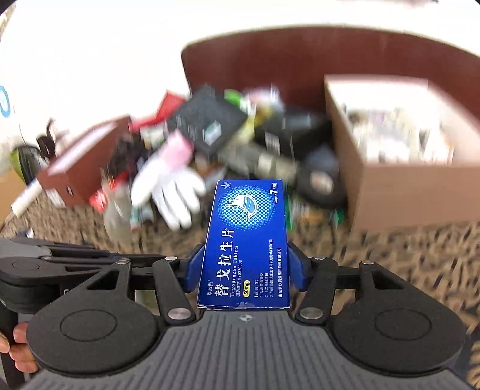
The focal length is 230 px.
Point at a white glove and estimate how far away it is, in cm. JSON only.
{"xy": [171, 192], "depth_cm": 33.5}
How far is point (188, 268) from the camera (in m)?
0.101
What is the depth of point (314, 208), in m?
0.284
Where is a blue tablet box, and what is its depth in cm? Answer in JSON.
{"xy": [244, 240], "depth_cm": 13.7}
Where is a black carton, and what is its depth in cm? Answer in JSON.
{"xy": [207, 123], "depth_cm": 34.6}
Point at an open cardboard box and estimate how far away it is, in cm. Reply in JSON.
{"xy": [399, 192], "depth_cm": 21.0}
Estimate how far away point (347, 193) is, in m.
0.286
